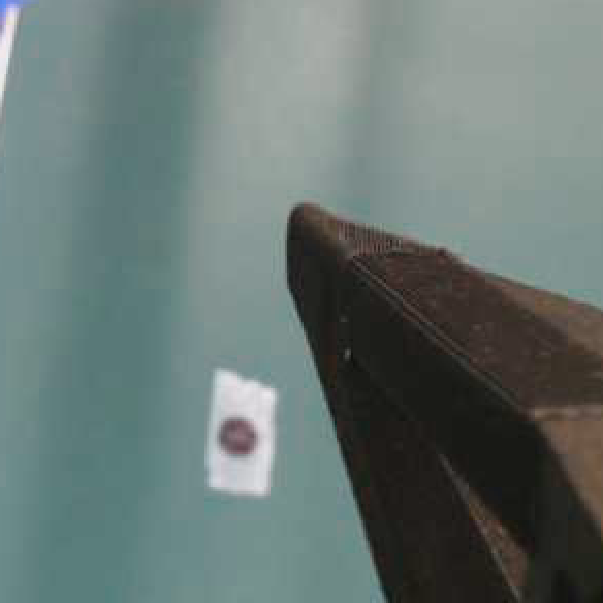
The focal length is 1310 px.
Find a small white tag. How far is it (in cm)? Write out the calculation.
Position in the image: (242, 426)
Edge pixels: (238, 494), (243, 379)
Apparent size = √((243 - 238)² + (494 - 379)²) = 115 px
True size ≈ 3.0 cm
Depth = focal length · true size / apparent size = 1310 · 3.0 / 115 = 34.2 cm
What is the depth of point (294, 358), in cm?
35.5
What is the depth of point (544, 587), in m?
0.096
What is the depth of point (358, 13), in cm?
39.9
